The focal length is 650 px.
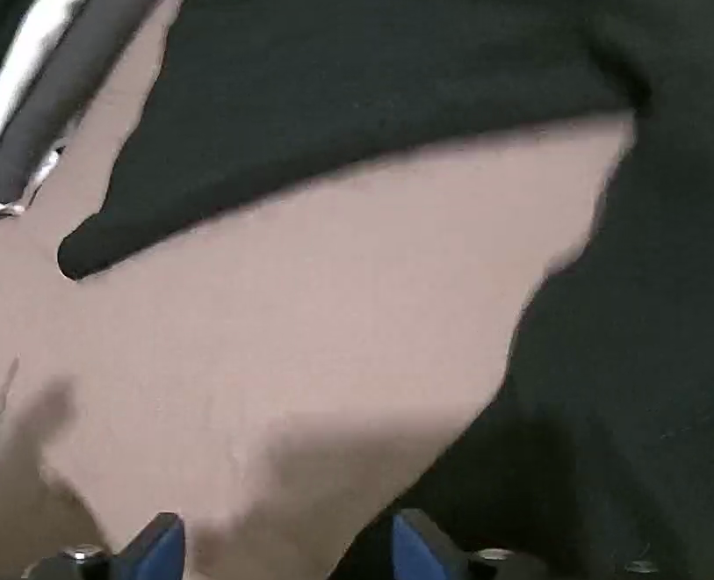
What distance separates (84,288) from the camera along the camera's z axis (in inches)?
17.09

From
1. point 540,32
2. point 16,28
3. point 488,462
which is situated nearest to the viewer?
point 488,462

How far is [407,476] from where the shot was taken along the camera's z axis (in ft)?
0.79

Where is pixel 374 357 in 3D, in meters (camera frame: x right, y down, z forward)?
(0.007, 0.028, 0.282)

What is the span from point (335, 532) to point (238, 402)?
0.09 metres

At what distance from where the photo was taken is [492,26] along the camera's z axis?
358mm

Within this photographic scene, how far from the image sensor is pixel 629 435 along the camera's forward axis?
0.638 ft

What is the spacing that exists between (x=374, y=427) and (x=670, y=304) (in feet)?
0.41

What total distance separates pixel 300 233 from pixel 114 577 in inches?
10.73

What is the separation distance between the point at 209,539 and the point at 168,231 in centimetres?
21.0

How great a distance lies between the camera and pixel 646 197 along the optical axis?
0.24 metres

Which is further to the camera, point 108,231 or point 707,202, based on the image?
point 108,231

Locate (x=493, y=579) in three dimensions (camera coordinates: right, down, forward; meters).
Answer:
(0.022, 0.043, 0.093)

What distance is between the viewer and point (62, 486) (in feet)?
1.08

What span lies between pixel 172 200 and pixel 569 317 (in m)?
0.26

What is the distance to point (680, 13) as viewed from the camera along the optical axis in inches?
11.19

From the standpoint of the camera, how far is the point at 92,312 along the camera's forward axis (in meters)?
0.41

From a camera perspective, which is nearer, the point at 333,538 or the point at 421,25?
the point at 333,538

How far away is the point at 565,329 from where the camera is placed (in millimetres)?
226

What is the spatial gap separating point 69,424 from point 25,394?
7.0 centimetres

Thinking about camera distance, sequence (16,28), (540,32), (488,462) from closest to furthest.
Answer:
1. (488,462)
2. (540,32)
3. (16,28)

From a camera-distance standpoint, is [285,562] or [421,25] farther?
[421,25]

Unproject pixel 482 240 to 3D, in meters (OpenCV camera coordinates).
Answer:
(0.055, -0.022, 0.292)
